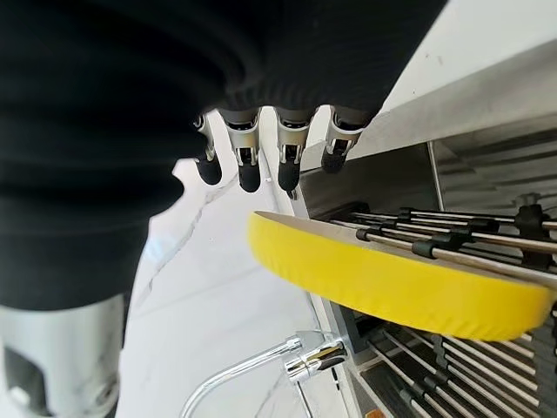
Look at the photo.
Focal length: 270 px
If you measured straight from pixel (352, 366) to pixel (97, 403) with a ruler, what would you get? Roughly is fine.
~39 cm
If you measured straight from pixel (150, 331) to pixel (72, 350) with a ruler, what would you get? Roughly is fine.
~43 cm
If you measured straight from pixel (518, 26) to pixel (392, 351) with a ruler, what would you get? Roughly is fine.
~37 cm
Looking at this photo, what's the depth of pixel (72, 350)? Roughly is fine.
That's 6 cm.
I want to know how far pixel (150, 331) is from the camera. Roughly is fine.
Its depth is about 44 cm.
Which sits further from the lens, pixel (392, 351) or pixel (427, 136)?
Pixel (392, 351) is the farther one.
is the camera less than 10 cm away from pixel (97, 403)
(Y/N)
Y
